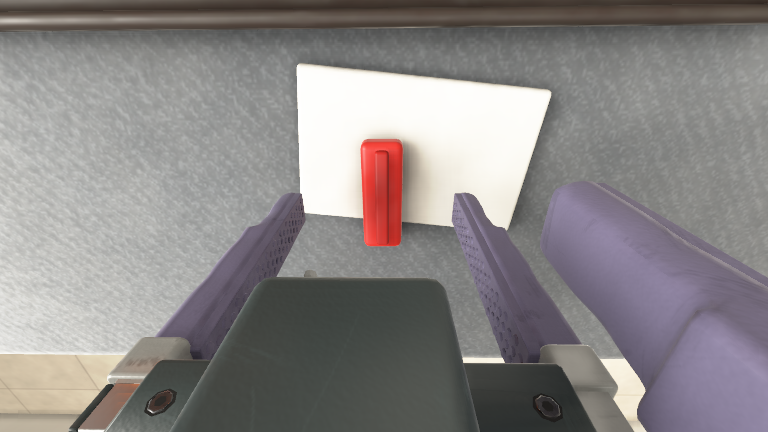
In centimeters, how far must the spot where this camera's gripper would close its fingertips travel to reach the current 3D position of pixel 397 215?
2.3

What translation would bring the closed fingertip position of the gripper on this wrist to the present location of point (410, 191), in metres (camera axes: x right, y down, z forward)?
(0.020, -0.010, 0.026)

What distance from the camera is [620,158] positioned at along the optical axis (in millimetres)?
189

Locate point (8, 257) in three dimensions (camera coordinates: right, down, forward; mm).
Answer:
(-281, 31, 231)

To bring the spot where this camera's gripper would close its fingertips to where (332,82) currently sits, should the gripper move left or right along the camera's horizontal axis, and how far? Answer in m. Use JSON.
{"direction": "left", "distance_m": 0.025}

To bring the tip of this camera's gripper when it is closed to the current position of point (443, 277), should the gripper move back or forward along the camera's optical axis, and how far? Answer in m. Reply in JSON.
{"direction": "forward", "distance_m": 0.064}

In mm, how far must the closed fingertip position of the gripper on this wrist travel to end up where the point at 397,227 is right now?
28

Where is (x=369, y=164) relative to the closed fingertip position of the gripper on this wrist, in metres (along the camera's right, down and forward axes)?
(-0.005, -0.024, 0.004)

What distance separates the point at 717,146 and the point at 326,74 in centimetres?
23.4

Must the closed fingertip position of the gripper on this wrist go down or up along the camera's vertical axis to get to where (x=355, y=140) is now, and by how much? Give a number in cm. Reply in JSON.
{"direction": "up", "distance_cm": 3.9}

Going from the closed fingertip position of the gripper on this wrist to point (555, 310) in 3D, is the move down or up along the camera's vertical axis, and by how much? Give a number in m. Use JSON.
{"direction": "down", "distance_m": 0.032}

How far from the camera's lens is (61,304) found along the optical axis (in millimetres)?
251

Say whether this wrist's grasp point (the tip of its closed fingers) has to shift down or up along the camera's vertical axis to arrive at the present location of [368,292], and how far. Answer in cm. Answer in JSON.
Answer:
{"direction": "down", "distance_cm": 1.7}

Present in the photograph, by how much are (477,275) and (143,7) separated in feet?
0.666

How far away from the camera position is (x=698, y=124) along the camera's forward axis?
0.180 metres

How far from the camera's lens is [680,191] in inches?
7.82

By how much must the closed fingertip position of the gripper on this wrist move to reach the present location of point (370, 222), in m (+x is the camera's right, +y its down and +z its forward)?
(-0.005, 0.009, 0.021)

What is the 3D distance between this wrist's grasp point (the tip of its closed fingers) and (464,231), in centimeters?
5.1

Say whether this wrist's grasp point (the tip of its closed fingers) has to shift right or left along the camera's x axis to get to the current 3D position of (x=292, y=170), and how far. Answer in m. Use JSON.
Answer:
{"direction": "left", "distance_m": 0.055}
